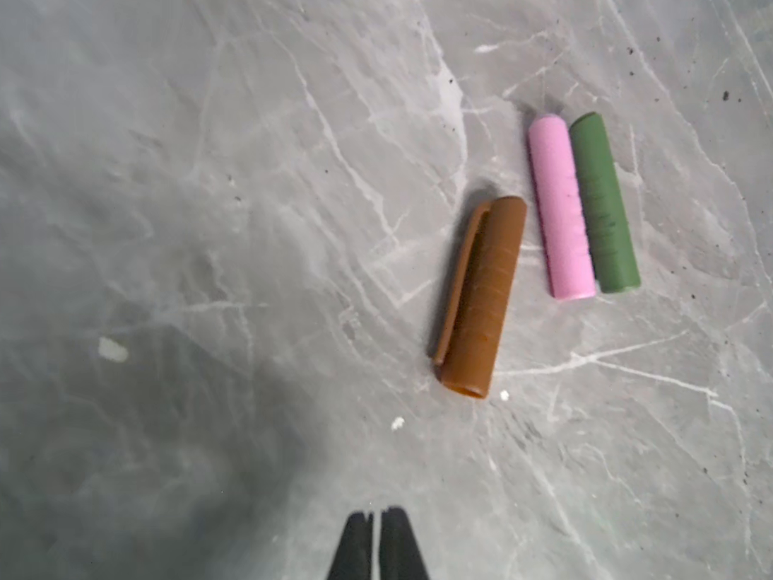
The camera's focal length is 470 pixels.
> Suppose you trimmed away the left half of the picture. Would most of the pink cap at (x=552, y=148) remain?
yes
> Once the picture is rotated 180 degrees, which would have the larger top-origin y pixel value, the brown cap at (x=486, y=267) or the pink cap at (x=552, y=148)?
the pink cap
